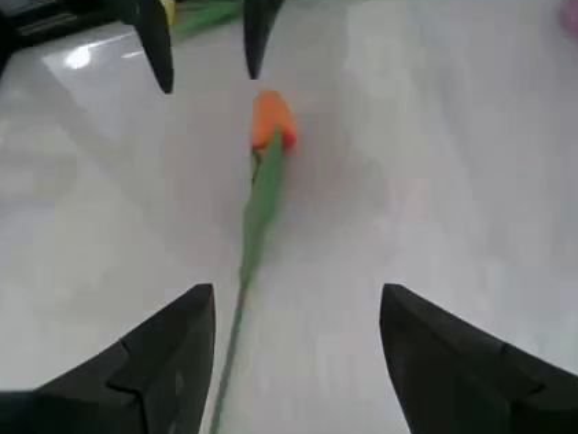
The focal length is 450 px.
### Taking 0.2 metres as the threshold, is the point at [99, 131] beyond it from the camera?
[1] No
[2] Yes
[2]

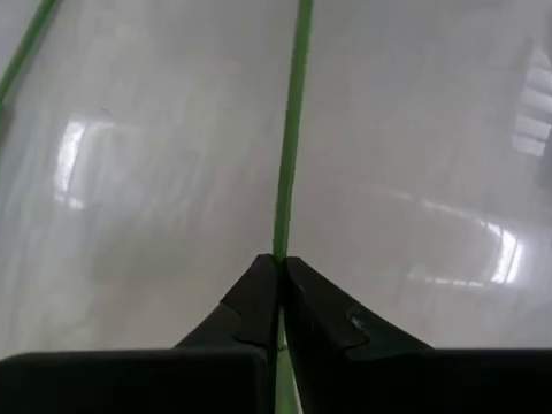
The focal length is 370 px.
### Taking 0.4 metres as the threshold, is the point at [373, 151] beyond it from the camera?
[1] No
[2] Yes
[1]

